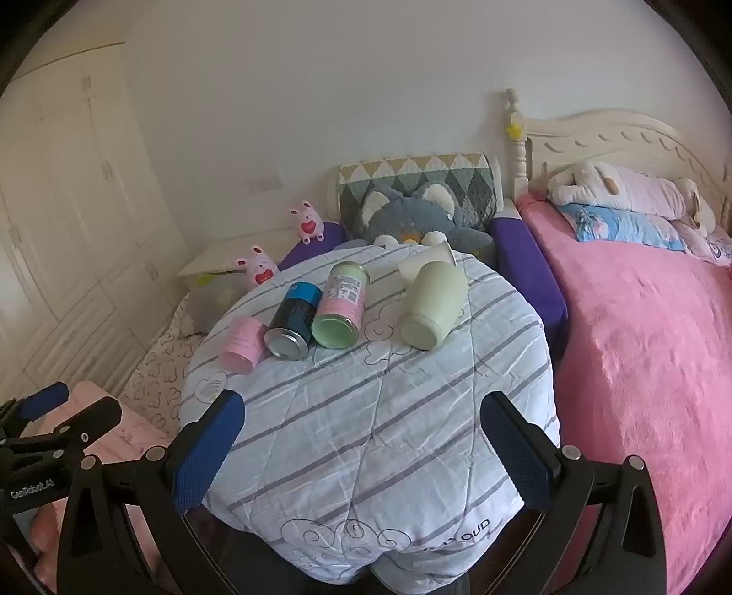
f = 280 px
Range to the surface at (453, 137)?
1.014 metres
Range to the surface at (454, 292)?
0.341 metres
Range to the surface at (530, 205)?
0.991 metres
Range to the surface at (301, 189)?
1.380 metres
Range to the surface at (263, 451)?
0.281 metres
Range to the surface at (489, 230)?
0.952 metres
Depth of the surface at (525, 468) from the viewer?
0.068 metres
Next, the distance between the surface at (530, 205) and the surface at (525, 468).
1.254 metres
